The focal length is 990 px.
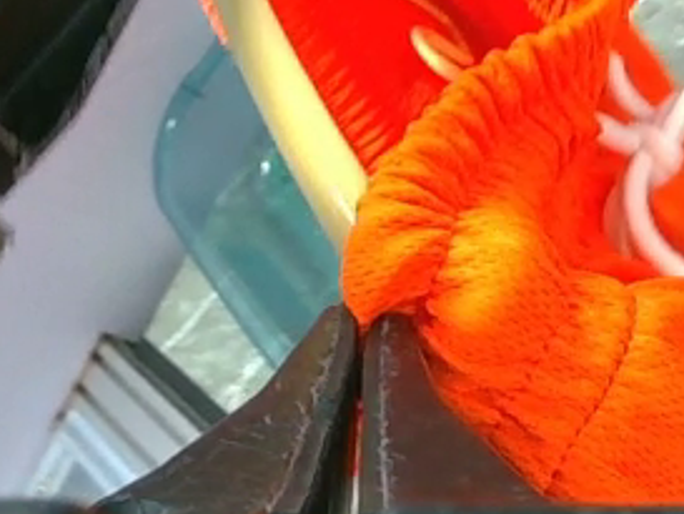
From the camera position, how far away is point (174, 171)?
743mm

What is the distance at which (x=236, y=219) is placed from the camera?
776mm

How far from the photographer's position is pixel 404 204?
15.0cm

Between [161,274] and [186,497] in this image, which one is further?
[161,274]

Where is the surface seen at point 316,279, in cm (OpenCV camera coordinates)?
(-1.7, 1.6, 71.8)

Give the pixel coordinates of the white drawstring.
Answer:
[662,146]

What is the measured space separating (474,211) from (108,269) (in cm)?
70.2

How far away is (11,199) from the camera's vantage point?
0.74 meters

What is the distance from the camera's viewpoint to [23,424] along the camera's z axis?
83.7 centimetres

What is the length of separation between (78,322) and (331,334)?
2.407 ft

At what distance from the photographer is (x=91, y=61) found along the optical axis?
0.18 metres

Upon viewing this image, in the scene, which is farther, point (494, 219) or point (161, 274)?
point (161, 274)

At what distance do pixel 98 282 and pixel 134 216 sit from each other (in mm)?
62

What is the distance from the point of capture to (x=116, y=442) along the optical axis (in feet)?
2.64

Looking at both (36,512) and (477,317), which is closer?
(36,512)

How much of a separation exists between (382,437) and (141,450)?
720mm

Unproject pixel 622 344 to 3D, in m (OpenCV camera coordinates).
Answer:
(0.046, 0.014, 0.158)

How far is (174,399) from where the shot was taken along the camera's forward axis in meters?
0.78
